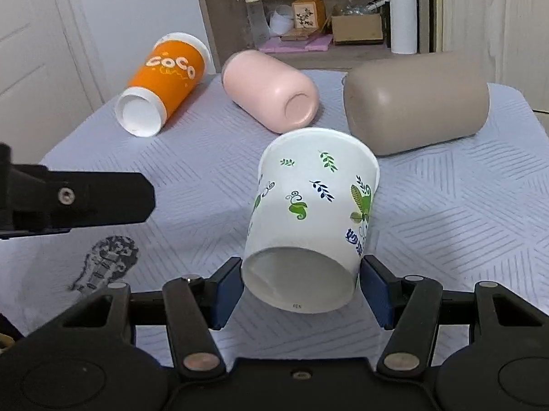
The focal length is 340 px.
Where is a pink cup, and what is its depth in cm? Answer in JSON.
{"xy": [275, 93], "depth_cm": 27.2}
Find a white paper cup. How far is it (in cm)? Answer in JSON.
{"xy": [318, 177], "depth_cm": 14.7}
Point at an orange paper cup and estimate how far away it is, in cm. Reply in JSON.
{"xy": [179, 58], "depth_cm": 36.1}
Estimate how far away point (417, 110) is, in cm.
22.4
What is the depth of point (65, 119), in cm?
113.1
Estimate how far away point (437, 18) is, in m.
0.50
